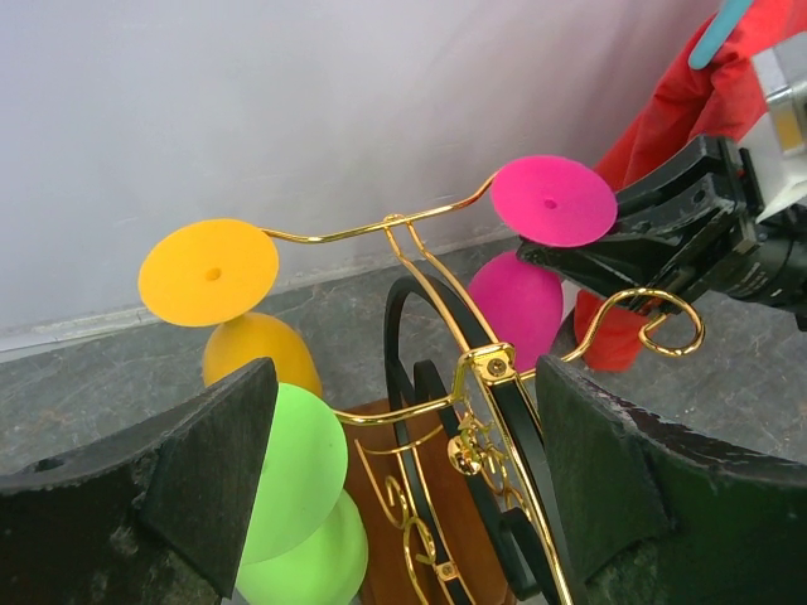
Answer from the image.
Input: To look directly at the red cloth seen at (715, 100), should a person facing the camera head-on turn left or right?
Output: left
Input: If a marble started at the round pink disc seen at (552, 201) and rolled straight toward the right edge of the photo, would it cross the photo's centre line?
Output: no
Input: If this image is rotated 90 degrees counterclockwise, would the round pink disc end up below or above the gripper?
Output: above
